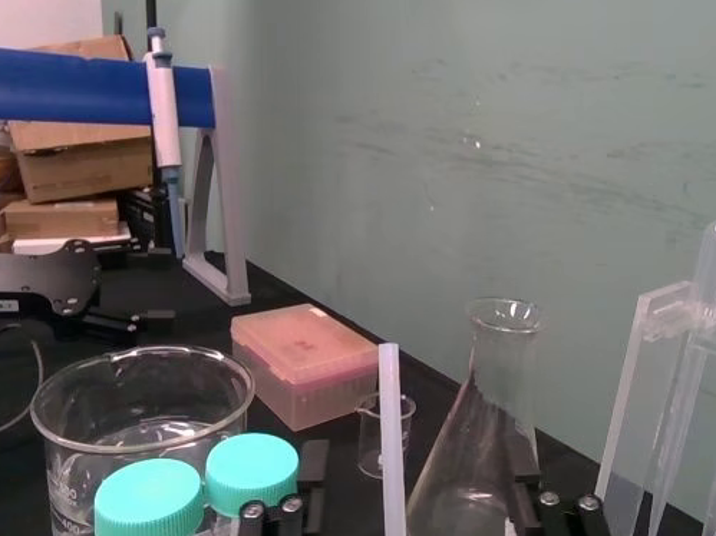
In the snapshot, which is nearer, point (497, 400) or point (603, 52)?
point (497, 400)

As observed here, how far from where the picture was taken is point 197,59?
5.306 ft

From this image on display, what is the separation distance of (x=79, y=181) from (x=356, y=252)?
1121mm

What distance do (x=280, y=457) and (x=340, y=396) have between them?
24.9 centimetres

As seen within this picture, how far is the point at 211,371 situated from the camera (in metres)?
0.299

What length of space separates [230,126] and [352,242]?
47.6cm

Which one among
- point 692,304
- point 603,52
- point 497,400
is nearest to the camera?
point 692,304

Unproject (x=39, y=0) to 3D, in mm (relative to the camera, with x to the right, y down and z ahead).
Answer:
(-1279, -1077, 2298)

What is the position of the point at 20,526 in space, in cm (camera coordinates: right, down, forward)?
(-20.2, 15.6, 34.7)

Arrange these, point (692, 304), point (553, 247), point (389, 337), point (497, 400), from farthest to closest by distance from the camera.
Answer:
point (389, 337) > point (553, 247) > point (497, 400) > point (692, 304)

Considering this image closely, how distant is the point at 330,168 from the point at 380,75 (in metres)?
0.232

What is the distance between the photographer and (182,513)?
185mm

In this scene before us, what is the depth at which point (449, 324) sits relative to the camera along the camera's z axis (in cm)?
91.3

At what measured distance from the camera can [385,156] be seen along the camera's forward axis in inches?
38.88

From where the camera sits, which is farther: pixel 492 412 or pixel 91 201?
pixel 91 201

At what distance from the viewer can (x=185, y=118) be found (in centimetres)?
64.4

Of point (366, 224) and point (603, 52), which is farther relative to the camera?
point (366, 224)

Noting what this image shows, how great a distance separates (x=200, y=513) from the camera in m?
0.193

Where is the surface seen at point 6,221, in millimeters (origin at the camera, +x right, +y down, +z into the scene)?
(-1020, -136, 1673)

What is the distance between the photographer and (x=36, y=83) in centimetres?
55.5

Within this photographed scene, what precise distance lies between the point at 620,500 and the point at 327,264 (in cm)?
96.1

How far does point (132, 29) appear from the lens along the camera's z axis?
2.130 m

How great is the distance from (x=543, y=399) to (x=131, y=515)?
0.692 m
